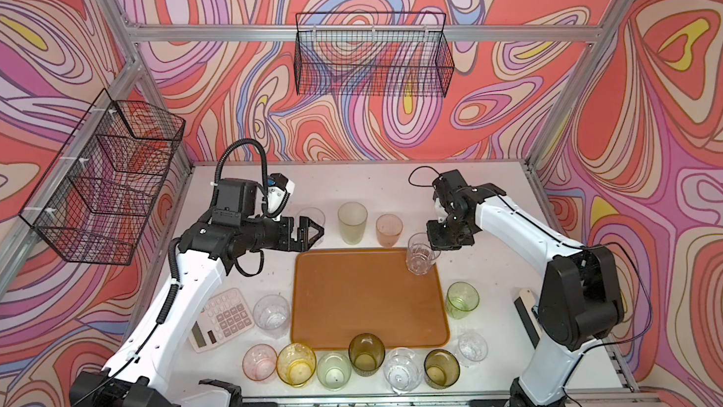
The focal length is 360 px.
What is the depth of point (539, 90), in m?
1.064
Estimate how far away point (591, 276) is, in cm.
53.3
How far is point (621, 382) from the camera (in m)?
0.807
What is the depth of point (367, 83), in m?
1.058
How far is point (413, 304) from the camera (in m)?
0.908
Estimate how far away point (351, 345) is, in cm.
76.2
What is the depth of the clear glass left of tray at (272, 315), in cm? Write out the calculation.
Edges: (258, 329), (286, 301)
Actual size ≈ 9.7 cm
Apparent size = √((286 − 258)² + (329 − 301)²) = 40 px
Distance from the camera = focal length × actual size / apparent size = 360 × 9.7 / 40 = 87.3 cm
